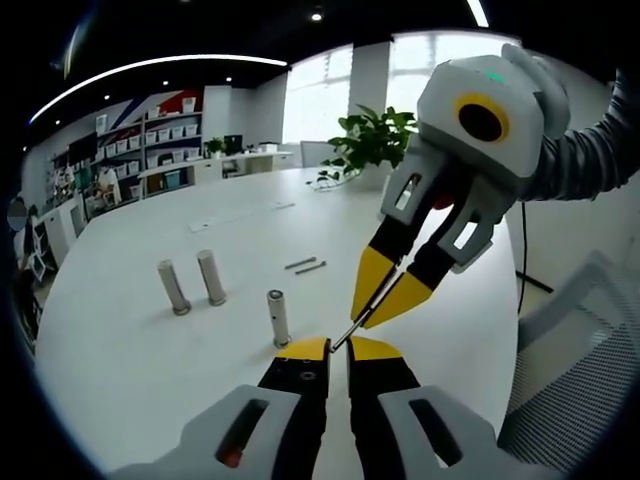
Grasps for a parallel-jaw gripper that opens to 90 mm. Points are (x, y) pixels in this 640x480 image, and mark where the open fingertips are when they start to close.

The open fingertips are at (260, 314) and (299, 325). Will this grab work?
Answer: Yes

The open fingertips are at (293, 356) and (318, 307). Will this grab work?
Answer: No

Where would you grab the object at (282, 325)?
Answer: [[258, 322], [298, 318]]

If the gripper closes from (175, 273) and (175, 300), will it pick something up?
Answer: Yes

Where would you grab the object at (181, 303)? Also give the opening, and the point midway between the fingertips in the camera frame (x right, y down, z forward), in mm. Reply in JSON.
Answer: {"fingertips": [[158, 293], [187, 281]], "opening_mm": 41, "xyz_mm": [-180, 48, 184]}

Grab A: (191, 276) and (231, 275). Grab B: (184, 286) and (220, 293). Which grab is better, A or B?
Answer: A

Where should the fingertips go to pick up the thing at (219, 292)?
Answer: [[197, 274], [224, 280]]

